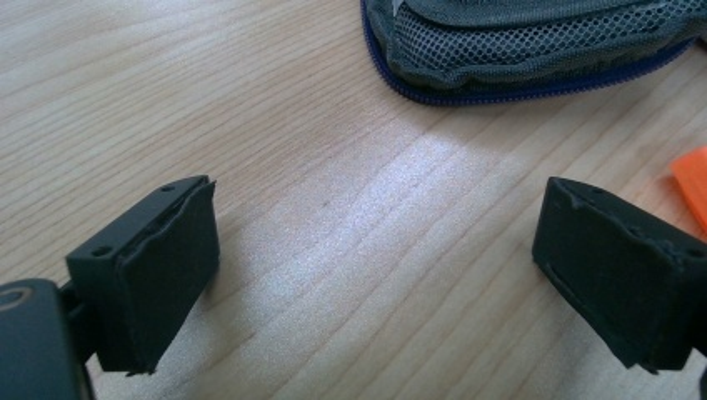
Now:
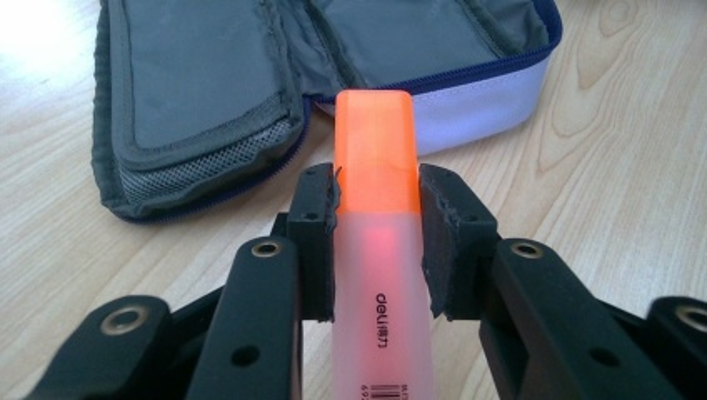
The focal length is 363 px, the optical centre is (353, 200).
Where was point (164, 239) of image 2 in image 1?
[454, 129]
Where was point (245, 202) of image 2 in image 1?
[562, 108]
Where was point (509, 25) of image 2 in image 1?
out of view
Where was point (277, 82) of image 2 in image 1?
out of view
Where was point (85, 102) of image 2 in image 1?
out of view
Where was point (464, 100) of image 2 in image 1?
out of view
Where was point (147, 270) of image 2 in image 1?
[435, 165]
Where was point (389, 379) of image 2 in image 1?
out of view
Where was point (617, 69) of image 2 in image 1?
out of view
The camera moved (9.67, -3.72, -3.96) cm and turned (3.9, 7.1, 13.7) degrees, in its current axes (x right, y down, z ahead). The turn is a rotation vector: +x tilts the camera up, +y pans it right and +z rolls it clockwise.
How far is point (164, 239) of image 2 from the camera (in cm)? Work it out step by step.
In image 1: (454, 129)
Lens distortion: small
With the camera's turn undone = (454, 129) rotated by (-3.9, -7.1, -13.7) degrees = (390, 140)
Shift in x = 390 − 164 = 226 px
Pixels from centre = 390 − 353 = 37 px
Depth = (focal length × move right − pixels from centre × move ahead) ÷ shift = (363 × 9.67 − 37 × (-3.96)) ÷ 226 = (3510.21 − (-146.52)) ÷ 226 = 3656.73 ÷ 226 = 16.2 cm
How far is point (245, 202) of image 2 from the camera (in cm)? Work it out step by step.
In image 1: (562, 108)
Lens distortion: small
With the camera's turn undone = (562, 108) rotated by (-3.9, -7.1, -13.7) degrees = (481, 100)
Shift in x = 481 − 245 = 236 px
Pixels from centre = 481 − 353 = 128 px
Depth = (focal length × move right − pixels from centre × move ahead) ÷ shift = (363 × 9.67 − 128 × (-3.96)) ÷ 236 = (3510.21 − (-506.88)) ÷ 236 = 4017.09 ÷ 236 = 17.0 cm
